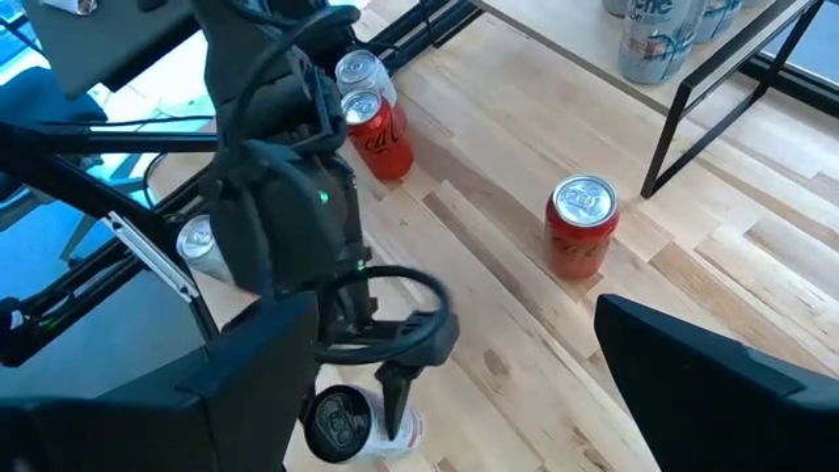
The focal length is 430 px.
> With sorted(objs, key=lambda o: o.x), would the tall silver printed beverage can seen at <662, 20> appear after or before a detection at the image's centre column?
After.
> Pulling the tall silver printed beverage can seen at <662, 20> to centre it in the picture: is the leading edge its right or left side?
Left.
